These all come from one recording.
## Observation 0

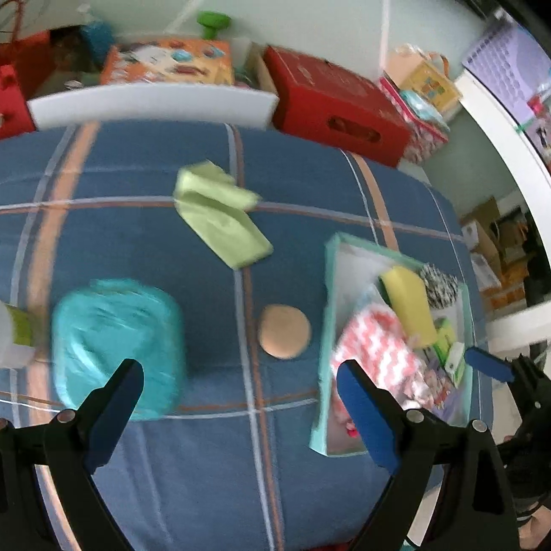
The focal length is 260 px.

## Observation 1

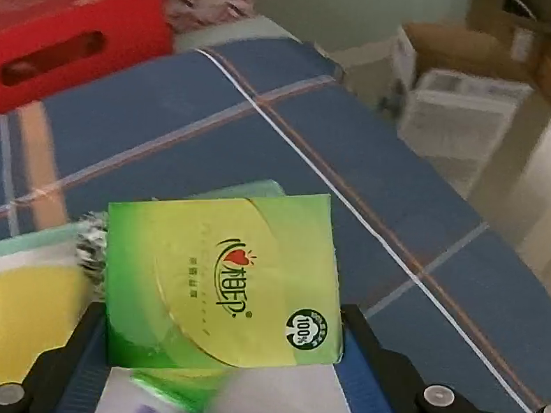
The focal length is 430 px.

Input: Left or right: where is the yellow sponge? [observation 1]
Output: Left
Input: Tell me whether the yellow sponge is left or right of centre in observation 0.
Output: Right
